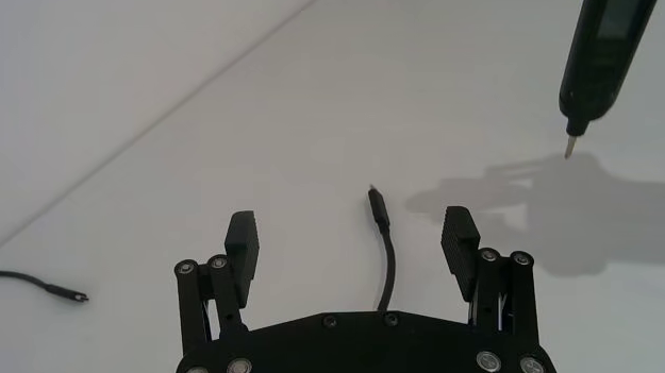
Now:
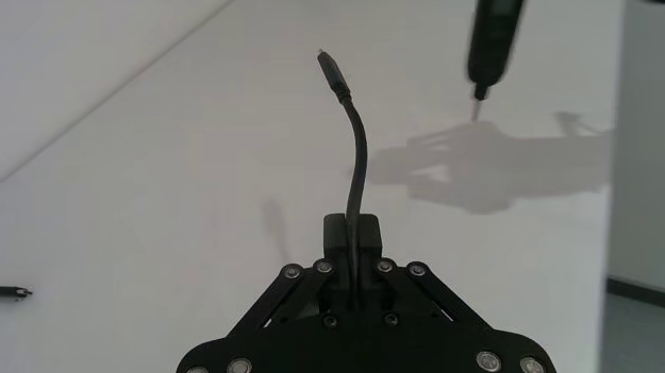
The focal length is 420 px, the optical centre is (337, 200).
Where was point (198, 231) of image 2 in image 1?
hidden
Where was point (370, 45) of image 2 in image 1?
[458, 49]
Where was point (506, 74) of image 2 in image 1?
[623, 92]
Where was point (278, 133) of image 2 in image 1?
[342, 148]
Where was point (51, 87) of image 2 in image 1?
[140, 87]
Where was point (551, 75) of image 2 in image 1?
out of view
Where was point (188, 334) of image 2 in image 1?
hidden
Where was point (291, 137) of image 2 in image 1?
[354, 154]
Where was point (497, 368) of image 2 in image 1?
on the gripper
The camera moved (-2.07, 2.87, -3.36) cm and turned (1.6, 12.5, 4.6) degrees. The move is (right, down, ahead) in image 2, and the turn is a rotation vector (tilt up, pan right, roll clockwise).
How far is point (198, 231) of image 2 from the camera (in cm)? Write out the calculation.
In image 1: hidden, so can't triangulate
Estimated depth ≈ 29.6 cm
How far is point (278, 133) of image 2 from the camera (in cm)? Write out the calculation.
In image 1: (342, 148)
Lens distortion: small
With the camera's turn undone = (342, 148) rotated by (-1.6, -12.5, -4.6) degrees = (245, 162)
Disparity in x = 245 - 278 = -33 px
Pixels from centre = 245 - 337 = -92 px
Depth = (focal length · move right - pixels from centre · move ahead) / disparity = (420 · (-2.07) - (-92) · (-3.36)) / (-33) = (-869.4 - 309.12) / (-33) = -1178.52 / (-33) = 35.7 cm
